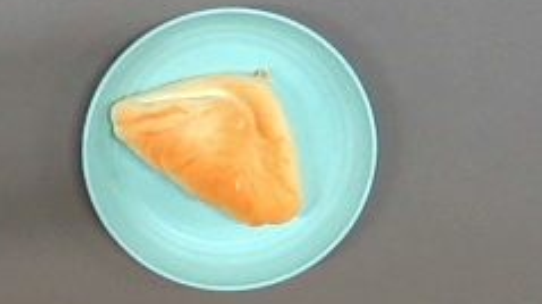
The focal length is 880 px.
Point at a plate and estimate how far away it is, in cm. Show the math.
Pixel: (175, 234)
Edge pixels: (82, 148), (375, 148)
Apparent size = 375 − 82 = 293 px
Physical size ≈ 19.9 cm
Depth = focal length × physical size / apparent size = 880 × 19.9 / 293 = 59.8 cm
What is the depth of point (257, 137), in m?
0.574
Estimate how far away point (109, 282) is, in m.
0.636
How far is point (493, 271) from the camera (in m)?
0.631
